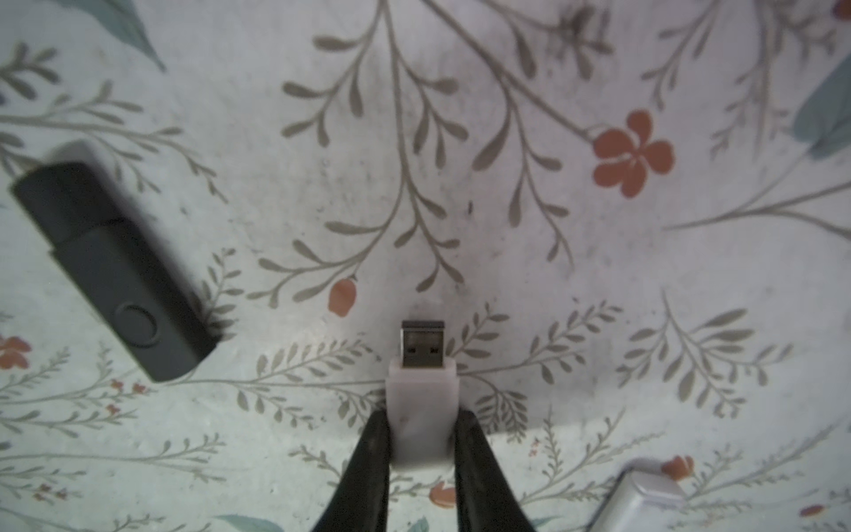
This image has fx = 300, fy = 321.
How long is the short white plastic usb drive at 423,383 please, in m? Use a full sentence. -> End to end, the short white plastic usb drive at 423,383 spans about 0.043m.
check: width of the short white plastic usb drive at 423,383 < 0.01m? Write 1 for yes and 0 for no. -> 0
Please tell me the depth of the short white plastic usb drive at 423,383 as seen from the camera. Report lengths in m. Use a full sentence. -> In camera coordinates, the short white plastic usb drive at 423,383 has a depth of 0.084m.
